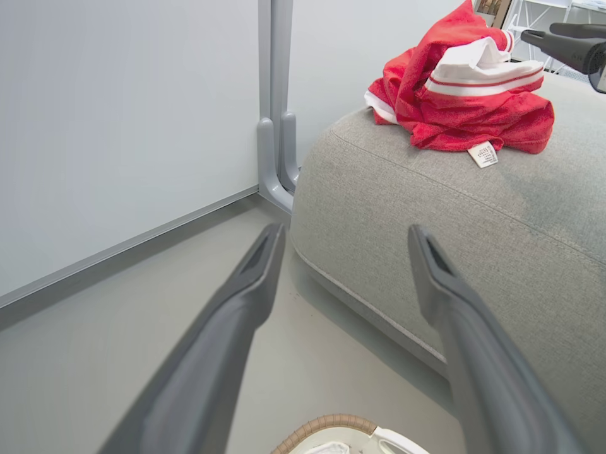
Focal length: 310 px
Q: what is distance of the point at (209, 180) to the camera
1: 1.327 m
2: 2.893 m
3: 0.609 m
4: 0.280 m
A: 3: 0.609 m
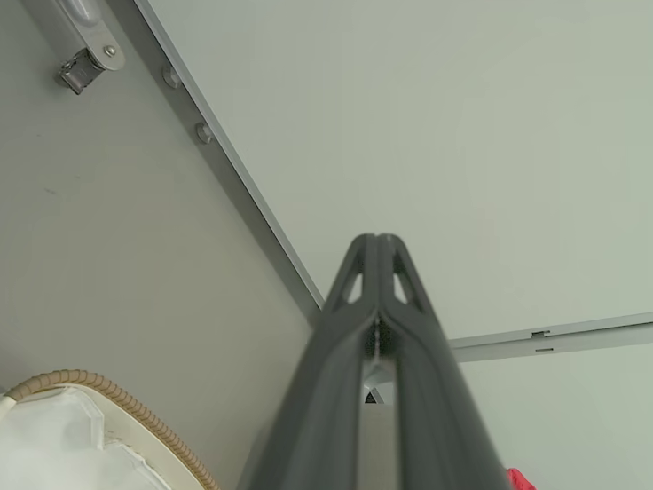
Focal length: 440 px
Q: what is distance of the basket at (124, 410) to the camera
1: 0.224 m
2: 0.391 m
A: 2: 0.391 m
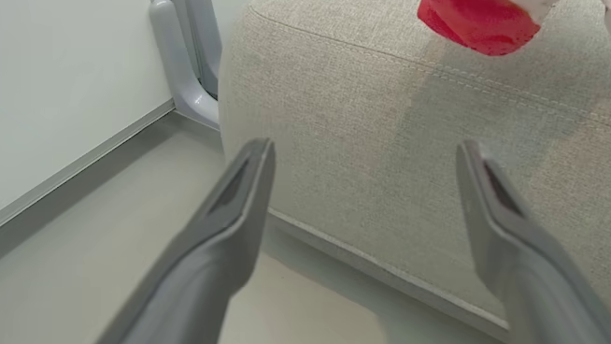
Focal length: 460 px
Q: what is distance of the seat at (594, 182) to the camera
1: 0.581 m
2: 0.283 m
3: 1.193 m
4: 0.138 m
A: 2: 0.283 m
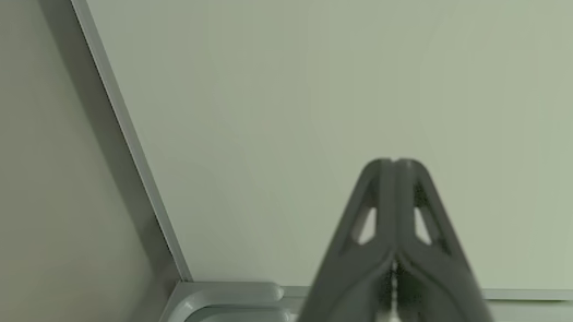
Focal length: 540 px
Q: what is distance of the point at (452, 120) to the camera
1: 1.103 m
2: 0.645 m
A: 2: 0.645 m
